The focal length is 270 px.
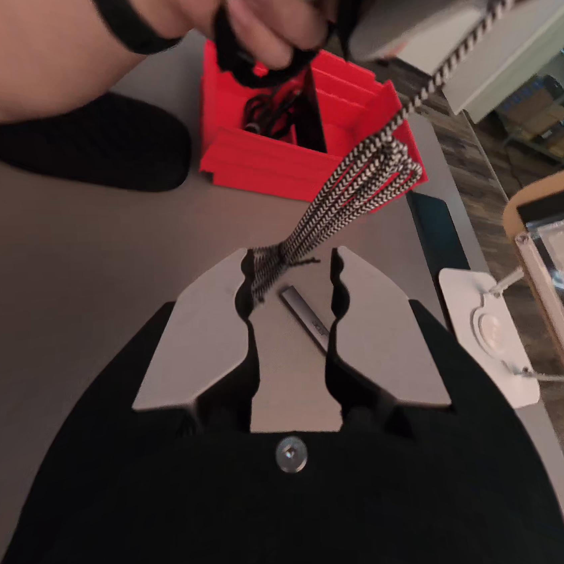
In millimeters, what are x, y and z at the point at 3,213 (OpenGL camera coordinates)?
(-251, 63, -255)

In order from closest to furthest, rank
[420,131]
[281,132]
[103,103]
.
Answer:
[103,103], [281,132], [420,131]

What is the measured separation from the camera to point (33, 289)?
244mm

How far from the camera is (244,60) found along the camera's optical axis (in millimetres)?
141

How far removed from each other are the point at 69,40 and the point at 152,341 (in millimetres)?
233

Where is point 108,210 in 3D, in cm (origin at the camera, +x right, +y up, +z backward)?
(-18.2, 7.6, -28.9)

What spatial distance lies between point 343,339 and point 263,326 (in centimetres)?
23.5

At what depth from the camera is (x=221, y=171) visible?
322 mm

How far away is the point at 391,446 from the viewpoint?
2.04 inches

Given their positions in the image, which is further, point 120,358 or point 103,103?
point 103,103

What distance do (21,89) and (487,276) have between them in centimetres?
68.5

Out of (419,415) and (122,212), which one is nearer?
(419,415)

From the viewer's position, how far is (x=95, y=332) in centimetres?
24.9

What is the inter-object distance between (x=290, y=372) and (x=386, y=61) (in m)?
3.311

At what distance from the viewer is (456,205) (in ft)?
1.835

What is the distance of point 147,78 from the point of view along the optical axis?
36.7 cm

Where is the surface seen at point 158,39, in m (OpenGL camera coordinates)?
(-0.080, 0.158, -0.170)

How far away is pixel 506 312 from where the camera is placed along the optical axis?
0.480m

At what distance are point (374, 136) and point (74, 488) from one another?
0.132 metres

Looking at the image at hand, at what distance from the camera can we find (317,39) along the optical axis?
137mm

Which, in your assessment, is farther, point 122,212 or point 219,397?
point 122,212

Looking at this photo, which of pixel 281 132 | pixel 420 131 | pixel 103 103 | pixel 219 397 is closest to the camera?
pixel 219 397

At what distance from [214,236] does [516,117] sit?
3858 millimetres
